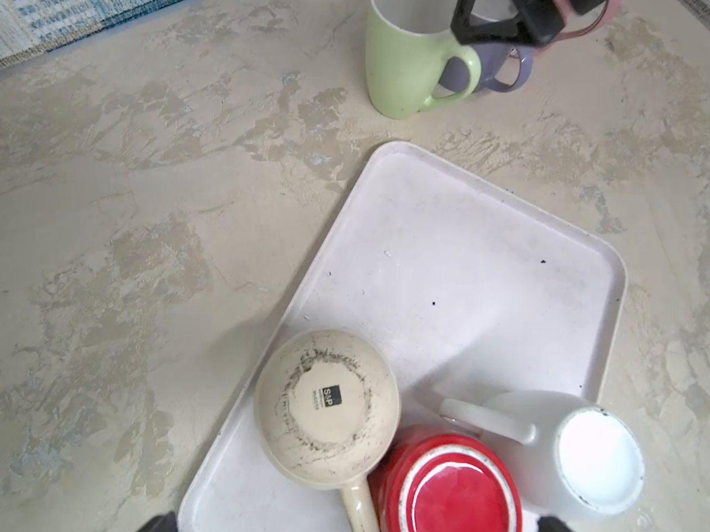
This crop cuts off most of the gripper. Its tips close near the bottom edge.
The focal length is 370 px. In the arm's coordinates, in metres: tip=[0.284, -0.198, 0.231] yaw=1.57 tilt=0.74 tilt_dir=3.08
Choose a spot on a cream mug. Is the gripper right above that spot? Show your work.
Cream mug: at (325, 408)
Where the gripper would land: (341, 445)
Error right in the picture: about -0.010 m
Error up in the picture: about 0.020 m
Picture right, in the arm's axes = (cos(yaw), sin(yaw)) = (cos(1.57), sin(1.57)) = (0.001, 1.000)
Picture up, in the arm's axes = (-sin(yaw), cos(yaw)) = (-1.000, 0.001)
Move = error right * picture right + error up * picture up = -0.010 * (0.001, 1.000) + 0.020 * (-1.000, 0.001) = (-0.020, -0.010) m
Target = tip + move = (0.284, -0.198) + (-0.020, -0.010) = (0.264, -0.208) m
Length of the move = sqrt((-0.020)^2 + (-0.010)^2) = 0.022 m
Lined up (within 0.02 m)? 0.022 >= 0.02, so no
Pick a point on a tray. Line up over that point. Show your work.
Tray: at (450, 264)
Where the gripper would land: (341, 445)
Error right in the picture: about 0.105 m
Error up in the picture: about 0.139 m
Picture right, in the arm's axes = (cos(yaw), sin(yaw)) = (cos(1.57), sin(1.57)) = (0.001, 1.000)
Picture up, in the arm's axes = (-sin(yaw), cos(yaw)) = (-1.000, 0.001)
Move = error right * picture right + error up * picture up = 0.105 * (0.001, 1.000) + 0.139 * (-1.000, 0.001) = (-0.139, 0.105) m
Target = tip + move = (0.284, -0.198) + (-0.139, 0.105) = (0.145, -0.093) m
Length of the move = sqrt((-0.139)^2 + 0.105^2) = 0.174 m
Lined up before the move (within 0.02 m)? 0.174 >= 0.02, so no
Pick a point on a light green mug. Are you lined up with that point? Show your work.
Light green mug: at (400, 51)
Where the gripper would land: (341, 445)
Error right in the picture: about 0.051 m
Error up in the picture: about 0.290 m
Picture right, in the arm's axes = (cos(yaw), sin(yaw)) = (cos(1.57), sin(1.57)) = (0.001, 1.000)
Picture up, in the arm's axes = (-sin(yaw), cos(yaw)) = (-1.000, 0.001)
Move = error right * picture right + error up * picture up = 0.051 * (0.001, 1.000) + 0.290 * (-1.000, 0.001) = (-0.290, 0.051) m
Target = tip + move = (0.284, -0.198) + (-0.290, 0.051) = (-0.006, -0.147) m
Length of the move = sqrt((-0.290)^2 + 0.051^2) = 0.294 m
Lined up (within 0.02 m)? 0.294 >= 0.02, so no
